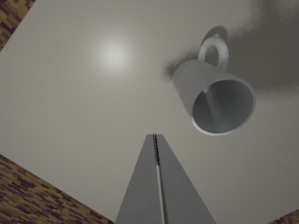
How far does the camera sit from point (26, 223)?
1.82 metres

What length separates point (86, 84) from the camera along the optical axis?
0.874 feet

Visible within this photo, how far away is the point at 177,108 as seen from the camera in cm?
29.7

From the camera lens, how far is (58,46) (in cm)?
23.5

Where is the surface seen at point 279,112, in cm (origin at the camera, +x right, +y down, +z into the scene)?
(24.4, -0.2, 31.2)

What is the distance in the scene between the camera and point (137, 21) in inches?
8.85

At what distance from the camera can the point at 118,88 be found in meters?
0.27

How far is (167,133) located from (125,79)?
0.447ft

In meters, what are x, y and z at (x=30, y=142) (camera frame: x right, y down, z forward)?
(-0.244, 0.059, 0.317)

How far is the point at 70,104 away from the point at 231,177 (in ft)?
1.26

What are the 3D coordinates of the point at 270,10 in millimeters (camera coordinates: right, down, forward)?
(177, -151, 228)

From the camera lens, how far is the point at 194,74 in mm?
196

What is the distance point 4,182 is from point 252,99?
6.990 feet

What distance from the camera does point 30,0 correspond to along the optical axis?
2.786ft

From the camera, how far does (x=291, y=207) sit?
0.45 meters

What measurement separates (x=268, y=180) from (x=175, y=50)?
376 millimetres
